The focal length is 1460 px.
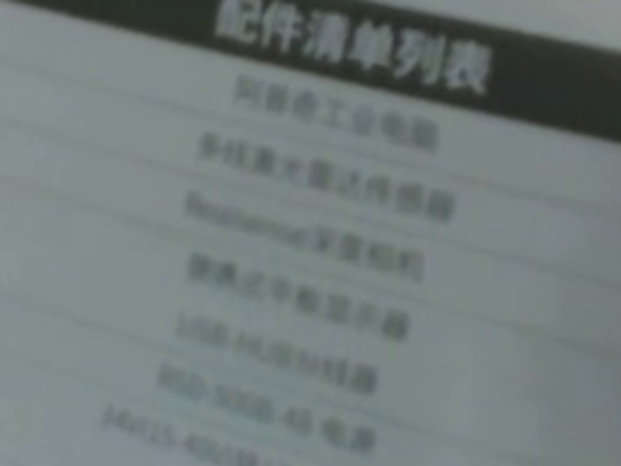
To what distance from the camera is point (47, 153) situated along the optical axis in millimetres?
149

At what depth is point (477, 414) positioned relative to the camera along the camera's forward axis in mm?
129

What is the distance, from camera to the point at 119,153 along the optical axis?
5.69 inches

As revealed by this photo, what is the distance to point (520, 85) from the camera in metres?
0.126

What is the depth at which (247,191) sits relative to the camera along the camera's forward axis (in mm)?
138

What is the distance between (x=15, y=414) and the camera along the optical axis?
0.152 metres

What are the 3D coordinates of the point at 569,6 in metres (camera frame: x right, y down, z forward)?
(0.021, -0.019, 0.125)

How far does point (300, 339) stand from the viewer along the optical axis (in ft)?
0.445

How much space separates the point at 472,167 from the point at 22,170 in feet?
0.160

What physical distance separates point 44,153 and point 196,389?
29 mm

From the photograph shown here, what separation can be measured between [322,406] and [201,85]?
32mm

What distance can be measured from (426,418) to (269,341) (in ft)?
0.055

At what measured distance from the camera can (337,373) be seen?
0.134 metres

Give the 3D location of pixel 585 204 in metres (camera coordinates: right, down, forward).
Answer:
(0.023, -0.002, 0.124)

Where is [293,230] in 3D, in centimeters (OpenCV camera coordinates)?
(-0.2, 0.0, 13.6)

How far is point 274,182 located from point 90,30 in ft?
0.084

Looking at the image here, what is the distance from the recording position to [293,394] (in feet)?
0.447
